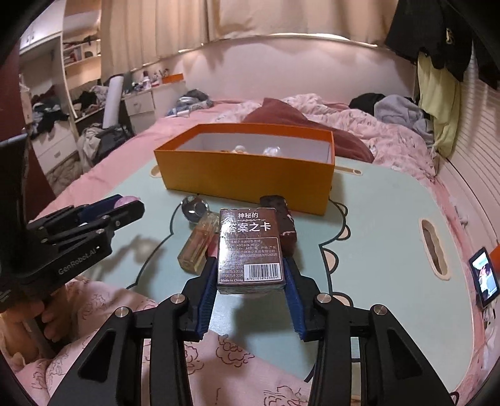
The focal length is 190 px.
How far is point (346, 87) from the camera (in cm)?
98.3
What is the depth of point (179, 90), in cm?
132.9
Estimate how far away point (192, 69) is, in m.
1.25
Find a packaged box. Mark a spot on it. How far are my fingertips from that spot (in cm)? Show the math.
Where the fingertips would meet: pixel (251, 265), depth: about 12.9 cm
Packaged box: pixel (250, 258), depth: about 11.2 cm
Forward = object depth - fingertip depth = 11.2 - 12.9 = -1.7 cm
Right of the fingertips: about 0.0 cm
Down from the fingertips: about -0.9 cm
Distance = sqrt(forward^2 + right^2 + down^2) = sqrt((-1.7)^2 + 0.0^2 + (-0.9)^2) = 1.9 cm
